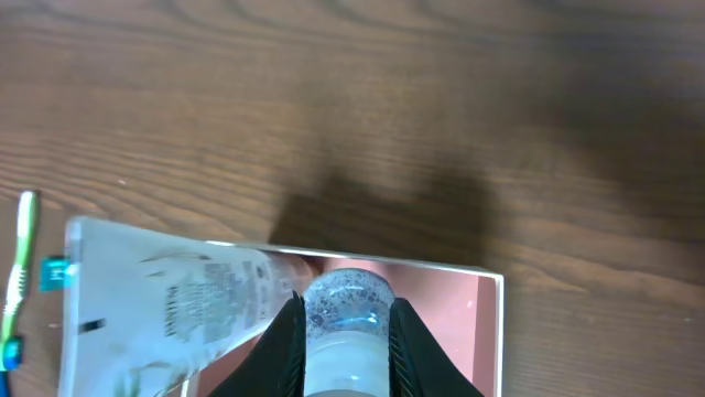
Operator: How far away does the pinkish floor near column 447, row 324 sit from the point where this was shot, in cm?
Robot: 28.6cm
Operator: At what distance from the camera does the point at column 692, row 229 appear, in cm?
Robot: 26.2cm
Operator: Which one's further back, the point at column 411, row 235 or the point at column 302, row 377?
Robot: the point at column 411, row 235
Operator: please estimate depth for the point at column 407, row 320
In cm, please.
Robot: 7.9cm
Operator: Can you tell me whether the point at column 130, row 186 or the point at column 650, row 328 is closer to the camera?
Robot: the point at column 650, row 328
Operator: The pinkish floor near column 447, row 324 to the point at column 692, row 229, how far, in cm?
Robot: 19.3cm
